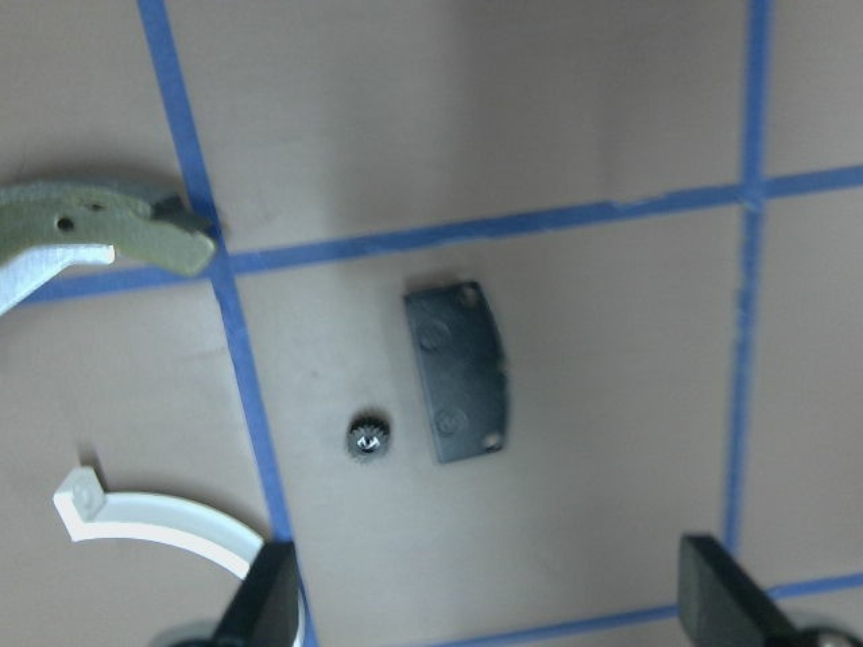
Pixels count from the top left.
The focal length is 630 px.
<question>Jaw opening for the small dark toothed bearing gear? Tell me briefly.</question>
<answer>Best guess: 0.020 metres.</answer>
